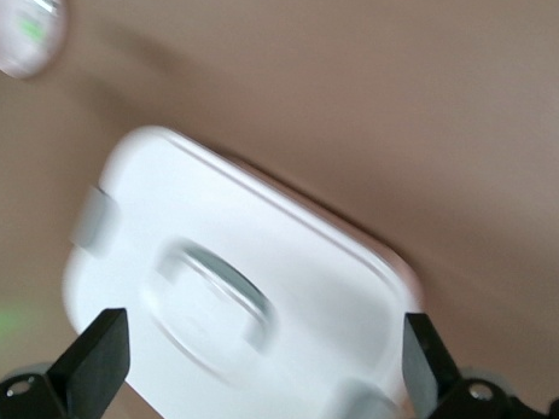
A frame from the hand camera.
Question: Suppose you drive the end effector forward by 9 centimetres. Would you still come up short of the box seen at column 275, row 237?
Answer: Yes

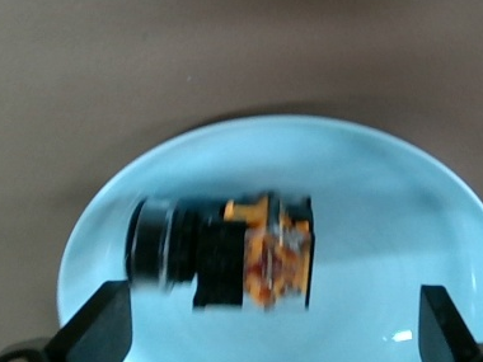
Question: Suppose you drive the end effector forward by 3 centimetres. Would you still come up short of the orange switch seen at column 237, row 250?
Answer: No

